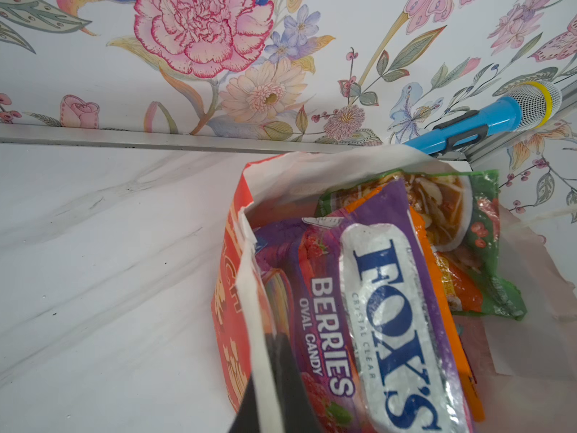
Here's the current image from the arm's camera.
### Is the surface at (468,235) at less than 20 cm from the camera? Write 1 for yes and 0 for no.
1

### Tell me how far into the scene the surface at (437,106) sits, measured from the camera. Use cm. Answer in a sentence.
The distance between the lens and the surface at (437,106) is 54.6 cm.

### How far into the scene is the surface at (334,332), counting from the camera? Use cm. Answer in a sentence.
The surface at (334,332) appears at a camera distance of 11.9 cm.

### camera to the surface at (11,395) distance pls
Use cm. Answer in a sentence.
The camera's distance to the surface at (11,395) comes out to 22.0 cm.

